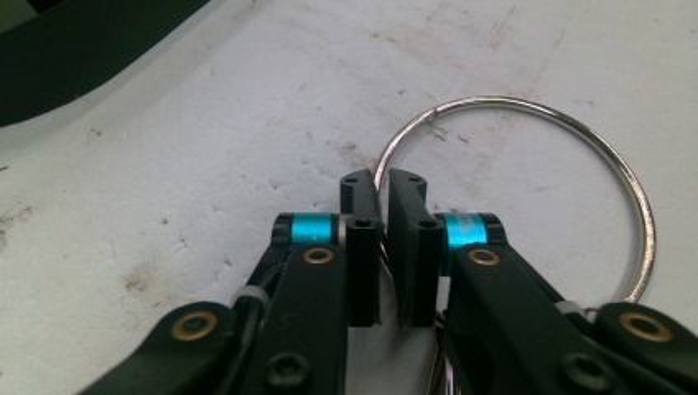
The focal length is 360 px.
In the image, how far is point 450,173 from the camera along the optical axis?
0.394 feet

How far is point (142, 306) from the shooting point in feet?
0.334

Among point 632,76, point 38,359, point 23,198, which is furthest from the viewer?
point 632,76

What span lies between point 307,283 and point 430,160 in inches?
2.94

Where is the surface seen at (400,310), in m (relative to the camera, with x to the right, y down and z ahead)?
(0.012, 0.027, 0.084)

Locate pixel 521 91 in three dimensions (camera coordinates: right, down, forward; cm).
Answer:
(6.5, -4.0, 13.5)

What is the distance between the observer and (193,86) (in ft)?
0.447

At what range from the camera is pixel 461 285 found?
6.8 cm

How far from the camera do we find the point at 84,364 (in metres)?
0.096

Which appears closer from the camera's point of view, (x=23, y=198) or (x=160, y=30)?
(x=23, y=198)

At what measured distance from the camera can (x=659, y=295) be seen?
10.3 cm

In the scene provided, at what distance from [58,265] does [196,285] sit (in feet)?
0.142

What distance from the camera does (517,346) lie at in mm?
50

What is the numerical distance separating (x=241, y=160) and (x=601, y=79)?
5.50 inches

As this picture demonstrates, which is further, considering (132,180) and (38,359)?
(132,180)

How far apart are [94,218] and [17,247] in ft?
0.076

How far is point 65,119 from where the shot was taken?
130 millimetres
